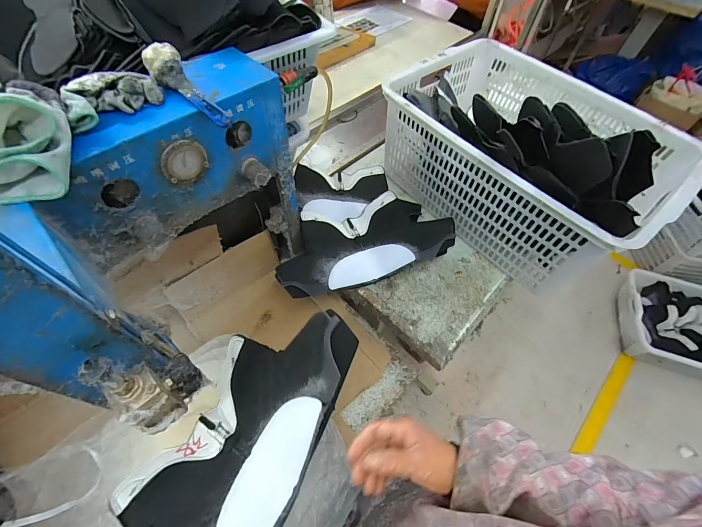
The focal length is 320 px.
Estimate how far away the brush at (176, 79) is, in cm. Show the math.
Opposite edges: (153, 43), (223, 127)
Actual size across the line of sight ≈ 13.2 cm
Size in the image = √((223 - 153)² + (127 - 43)²) = 109 px
Depth = focal length · actual size / size in the image = 320 · 13.2 / 109 = 38.8 cm
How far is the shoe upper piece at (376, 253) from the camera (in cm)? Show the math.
Opposite edges: (275, 269), (454, 225)
Actual size across the line of sight ≈ 40.7 cm
Size in the image = √((454 - 275)² + (269 - 225)²) = 184 px
Depth = focal length · actual size / size in the image = 320 · 40.7 / 184 = 70.8 cm
